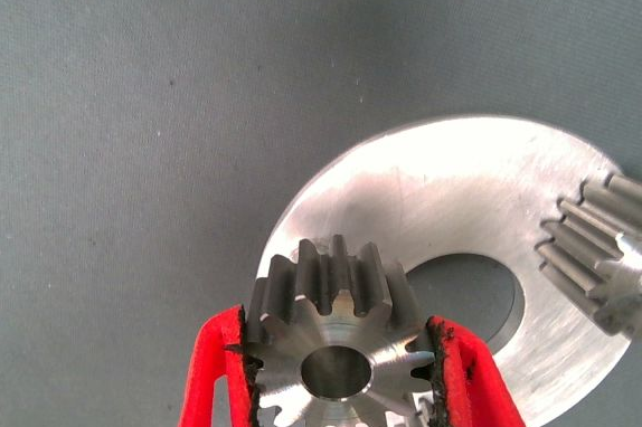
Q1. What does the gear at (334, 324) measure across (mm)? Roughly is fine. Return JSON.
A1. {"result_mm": 33}

